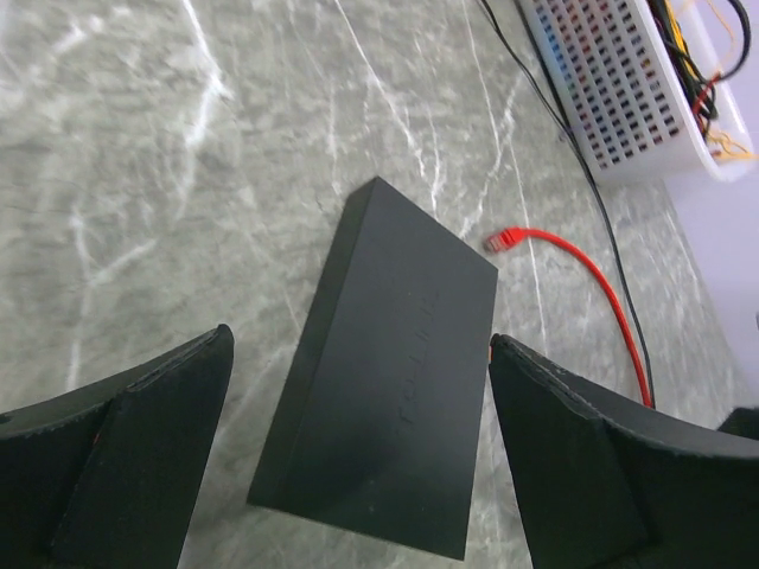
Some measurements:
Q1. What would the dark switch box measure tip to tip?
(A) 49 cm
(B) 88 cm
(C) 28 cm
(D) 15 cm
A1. (D) 15 cm

